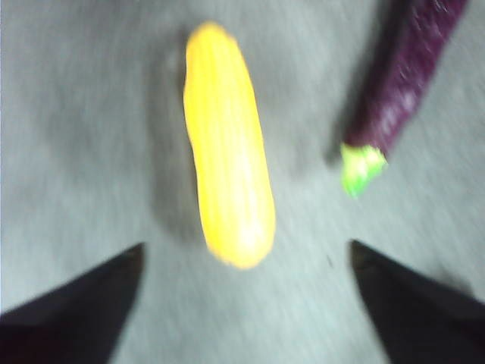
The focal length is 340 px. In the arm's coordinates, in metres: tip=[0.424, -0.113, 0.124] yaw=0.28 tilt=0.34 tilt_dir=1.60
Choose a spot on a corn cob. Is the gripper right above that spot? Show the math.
Corn cob: at (228, 193)
Where the gripper would land: (239, 229)
Offset right in the picture: about -0.006 m
Offset up in the picture: about 0.019 m
Picture right, in the arm's axes = (cos(yaw), sin(yaw)) = (cos(0.28), sin(0.28)) = (0.961, 0.276)
Picture up, in the arm's axes = (-sin(yaw), cos(yaw)) = (-0.276, 0.961)
Move = offset right * picture right + offset up * picture up = -0.006 * (0.961, 0.276) + 0.019 * (-0.276, 0.961) = (-0.011, 0.017) m
Goal = tip + move = (0.424, -0.113) + (-0.011, 0.017) = (0.413, -0.096) m
Distance to move = sqrt((-0.011)^2 + 0.017^2) = 0.02025 m
Lined up (within 0.02 m)? 0.02025 >= 0.02, so no
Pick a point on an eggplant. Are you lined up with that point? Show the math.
Eggplant: at (405, 80)
Where the gripper would land: (239, 229)
Offset right in the picture: about 0.104 m
Offset up in the picture: about 0.087 m
Picture right, in the arm's axes = (cos(yaw), sin(yaw)) = (cos(0.28), sin(0.28)) = (0.961, 0.276)
Picture up, in the arm's axes = (-sin(yaw), cos(yaw)) = (-0.276, 0.961)
Move = offset right * picture right + offset up * picture up = 0.104 * (0.961, 0.276) + 0.087 * (-0.276, 0.961) = (0.076, 0.112) m
Goal = tip + move = (0.424, -0.113) + (0.076, 0.112) = (0.500, -0.001) m
Distance to move = sqrt(0.076^2 + 0.112^2) = 0.135 m
Lined up (within 0.02 m)? 0.135 >= 0.02, so no
